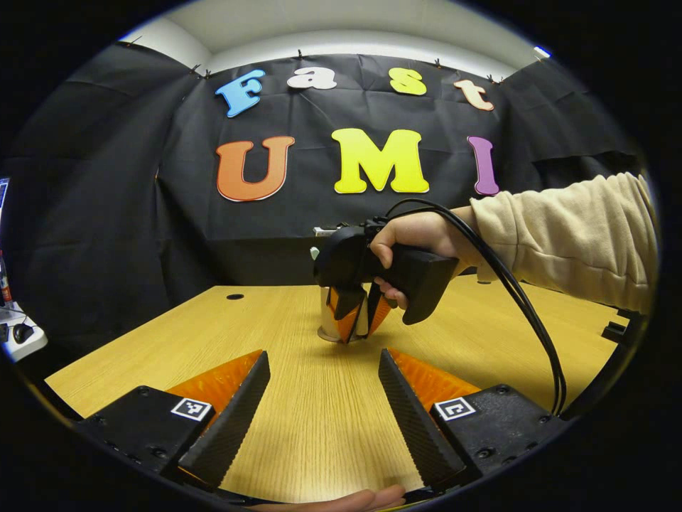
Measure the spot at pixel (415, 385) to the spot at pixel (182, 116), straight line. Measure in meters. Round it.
1.10 m

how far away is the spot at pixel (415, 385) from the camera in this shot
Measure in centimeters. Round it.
10 cm

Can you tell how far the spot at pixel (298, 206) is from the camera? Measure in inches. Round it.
28 in

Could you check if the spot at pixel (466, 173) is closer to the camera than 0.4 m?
No

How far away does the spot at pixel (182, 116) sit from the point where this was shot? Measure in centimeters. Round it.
58 cm

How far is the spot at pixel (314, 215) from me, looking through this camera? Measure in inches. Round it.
28 in

